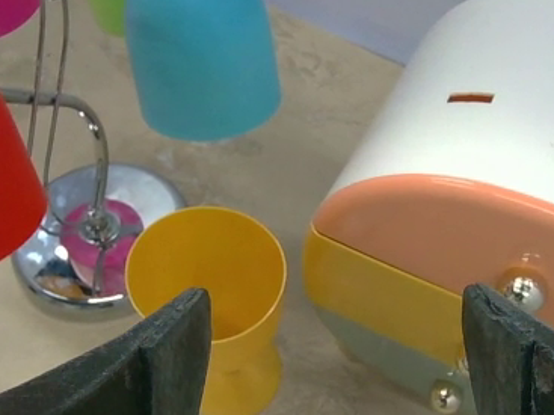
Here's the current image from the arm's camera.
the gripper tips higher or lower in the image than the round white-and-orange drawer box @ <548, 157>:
lower
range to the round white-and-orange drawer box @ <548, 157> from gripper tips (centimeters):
15
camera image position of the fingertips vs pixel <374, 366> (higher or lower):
higher
